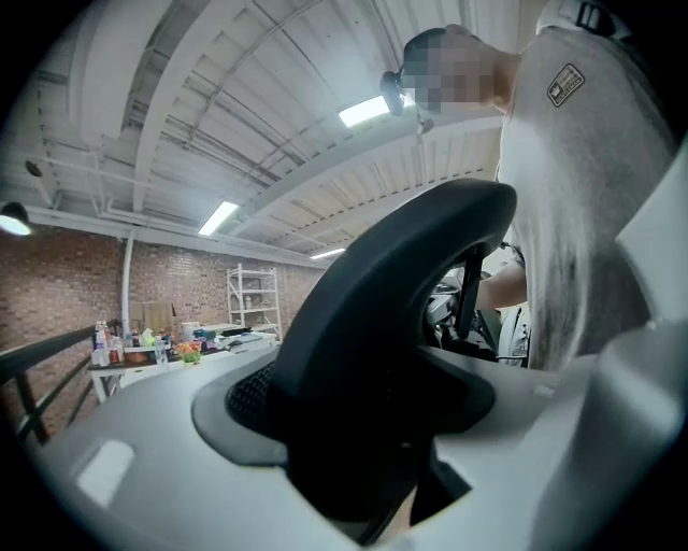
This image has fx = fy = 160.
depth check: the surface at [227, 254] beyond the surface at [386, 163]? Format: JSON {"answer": true}
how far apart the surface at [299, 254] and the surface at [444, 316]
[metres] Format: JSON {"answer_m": 5.09}
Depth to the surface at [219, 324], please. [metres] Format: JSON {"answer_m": 2.96}
